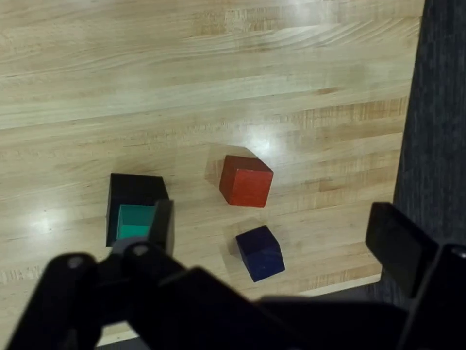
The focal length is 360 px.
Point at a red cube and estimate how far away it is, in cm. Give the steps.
Position in the image: (250, 184)
Edges: (243, 206), (248, 156)
Size in pixels = sqrt((248 - 243)^2 + (206 - 156)^2) = 50 px
Physical size: about 6.7 cm
Depth = focal length * physical size / size in pixels = 360 * 6.7 / 50 = 48.2 cm
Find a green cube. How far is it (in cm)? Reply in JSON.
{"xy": [135, 221], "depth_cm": 37.1}
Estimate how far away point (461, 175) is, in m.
1.990
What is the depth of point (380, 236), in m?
0.150
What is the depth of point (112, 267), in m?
0.112
